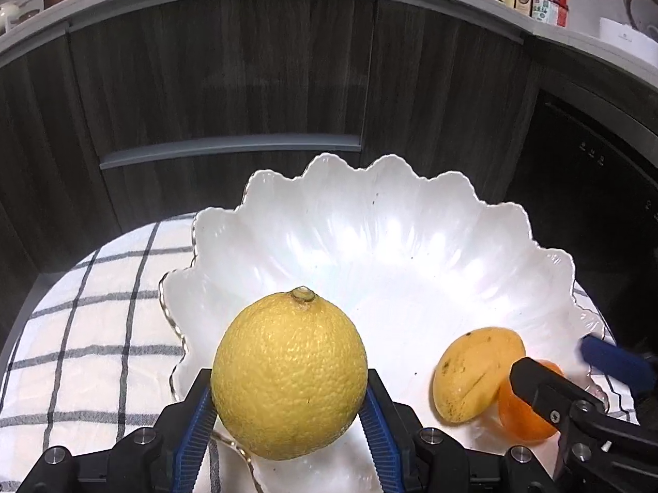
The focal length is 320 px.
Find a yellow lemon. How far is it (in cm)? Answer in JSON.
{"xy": [289, 373], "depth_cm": 8.0}
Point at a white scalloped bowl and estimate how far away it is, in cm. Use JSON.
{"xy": [424, 264], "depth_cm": 25.8}
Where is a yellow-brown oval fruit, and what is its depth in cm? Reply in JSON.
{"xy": [470, 371], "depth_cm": 15.8}
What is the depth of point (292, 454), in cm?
8.9
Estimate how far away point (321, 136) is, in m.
0.60
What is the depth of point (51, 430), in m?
0.16
